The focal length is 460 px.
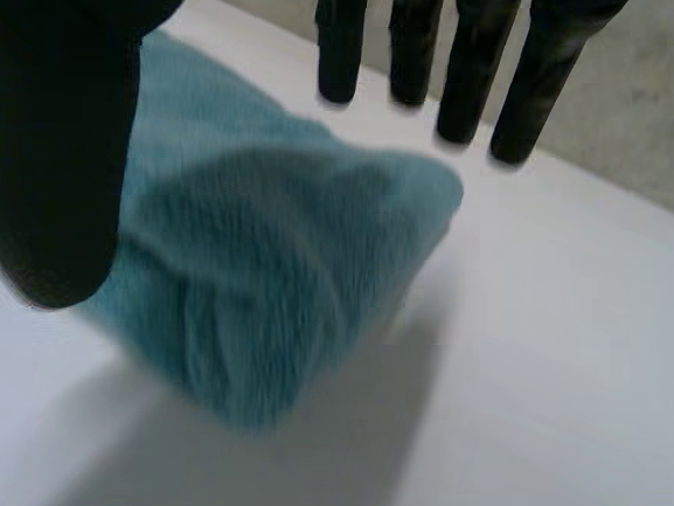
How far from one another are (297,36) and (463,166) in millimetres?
339

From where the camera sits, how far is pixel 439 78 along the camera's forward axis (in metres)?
0.644

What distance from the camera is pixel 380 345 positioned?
352 millimetres

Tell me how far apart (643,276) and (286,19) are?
1.926ft

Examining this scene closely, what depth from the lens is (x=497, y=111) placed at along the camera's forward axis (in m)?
0.633

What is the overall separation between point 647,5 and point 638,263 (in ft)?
0.981

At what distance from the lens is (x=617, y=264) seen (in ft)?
1.611

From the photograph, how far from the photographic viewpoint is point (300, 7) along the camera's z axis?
67.6cm

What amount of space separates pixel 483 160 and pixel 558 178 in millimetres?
106

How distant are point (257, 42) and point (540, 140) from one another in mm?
411

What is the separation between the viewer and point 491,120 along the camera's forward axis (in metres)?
0.641

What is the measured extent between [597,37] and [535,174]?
0.180 m

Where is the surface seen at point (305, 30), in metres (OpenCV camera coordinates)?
(-0.048, -0.336, 0.688)

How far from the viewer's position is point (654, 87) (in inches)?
21.96

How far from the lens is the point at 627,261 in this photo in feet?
1.635

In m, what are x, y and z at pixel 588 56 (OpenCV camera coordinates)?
(0.312, -0.244, 0.570)

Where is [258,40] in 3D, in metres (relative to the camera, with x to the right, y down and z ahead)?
(-0.109, -0.297, 0.634)

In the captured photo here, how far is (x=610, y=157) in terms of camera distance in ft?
1.989
